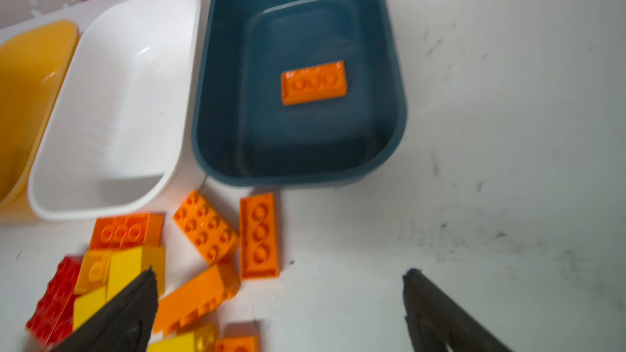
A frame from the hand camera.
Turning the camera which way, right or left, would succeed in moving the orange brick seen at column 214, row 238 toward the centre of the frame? left
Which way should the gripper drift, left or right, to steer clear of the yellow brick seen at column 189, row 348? right
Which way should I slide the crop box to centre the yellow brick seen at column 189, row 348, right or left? left
